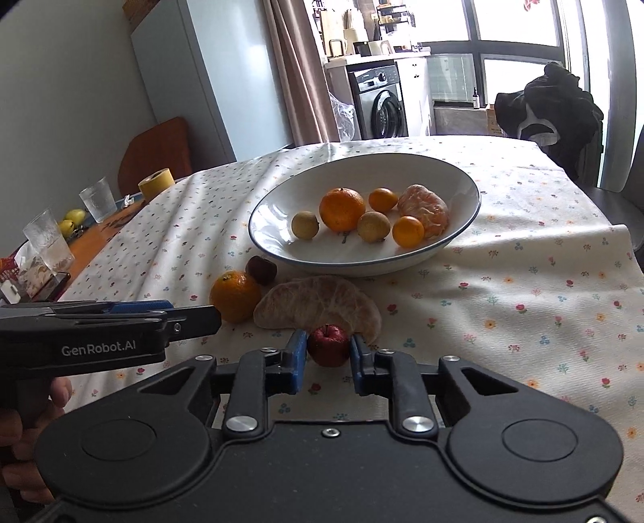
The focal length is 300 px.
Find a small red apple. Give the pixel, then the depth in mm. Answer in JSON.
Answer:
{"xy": [329, 346], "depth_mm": 126}

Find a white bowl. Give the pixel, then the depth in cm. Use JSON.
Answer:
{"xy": [443, 177], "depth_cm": 27.7}

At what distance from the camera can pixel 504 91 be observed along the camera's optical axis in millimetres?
2017

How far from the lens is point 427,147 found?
438 millimetres

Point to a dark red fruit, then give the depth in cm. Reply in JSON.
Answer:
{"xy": [262, 269], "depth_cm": 23.9}

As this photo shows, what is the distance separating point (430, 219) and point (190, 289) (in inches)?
8.91

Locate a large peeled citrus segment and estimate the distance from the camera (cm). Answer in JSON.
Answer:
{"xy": [318, 305], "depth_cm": 19.6}

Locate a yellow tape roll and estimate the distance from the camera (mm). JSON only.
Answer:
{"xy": [156, 183], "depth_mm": 544}

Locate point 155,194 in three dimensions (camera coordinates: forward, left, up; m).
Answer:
(0.551, 0.374, 0.151)

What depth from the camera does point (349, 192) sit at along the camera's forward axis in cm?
26.1

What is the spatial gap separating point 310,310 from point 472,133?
9.067ft

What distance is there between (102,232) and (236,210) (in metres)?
0.422

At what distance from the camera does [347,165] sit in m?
0.337

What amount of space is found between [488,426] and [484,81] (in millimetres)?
2929

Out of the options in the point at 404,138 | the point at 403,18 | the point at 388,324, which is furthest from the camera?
the point at 403,18

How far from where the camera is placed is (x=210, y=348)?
20.5 cm

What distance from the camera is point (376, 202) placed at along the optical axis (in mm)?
284

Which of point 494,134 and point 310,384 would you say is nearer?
point 310,384

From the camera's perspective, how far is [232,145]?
101.6 centimetres

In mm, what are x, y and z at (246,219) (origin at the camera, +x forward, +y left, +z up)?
(348, 100, 54)

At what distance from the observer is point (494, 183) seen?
30.3 centimetres

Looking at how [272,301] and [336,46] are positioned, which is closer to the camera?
[272,301]
